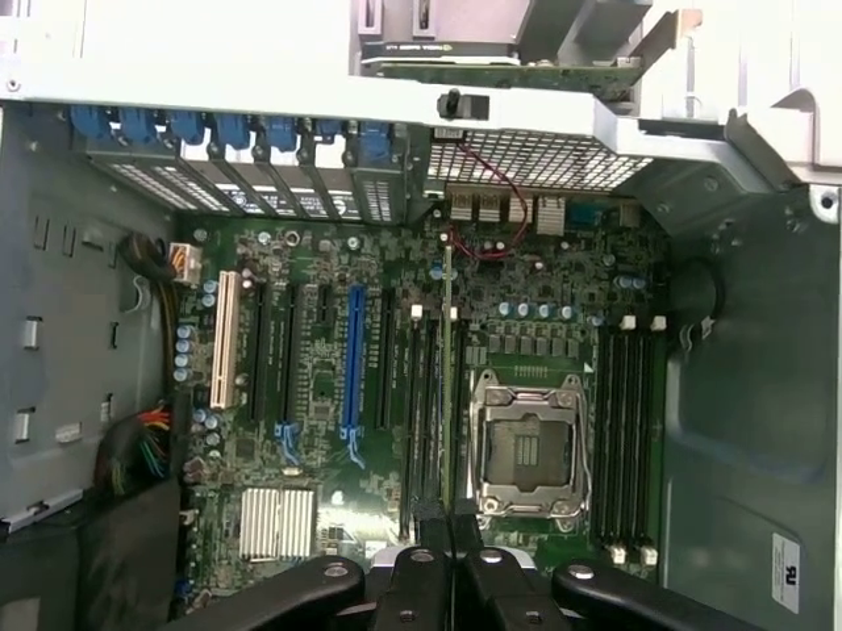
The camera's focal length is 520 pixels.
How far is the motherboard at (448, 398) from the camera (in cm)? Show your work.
True span ~ 30.3 cm
Endpoints: (193, 412), (659, 388)
Span in pixels = sqrt((659 - 193)**2 + (412 - 388)**2) = 467 px
Distance = focal length * true span / span in pixels = 520 * 30.3 / 467 = 33.7 cm
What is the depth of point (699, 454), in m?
0.307
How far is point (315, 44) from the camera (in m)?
0.364
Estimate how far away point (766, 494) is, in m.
0.248
